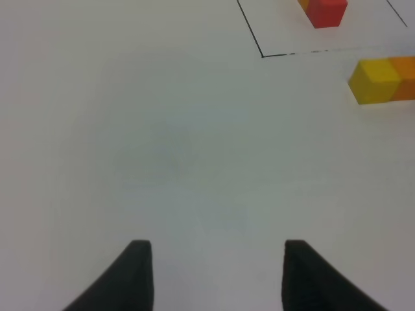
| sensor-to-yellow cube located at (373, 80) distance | 476mm. |
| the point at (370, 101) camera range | 498mm. |
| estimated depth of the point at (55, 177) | 394mm. |
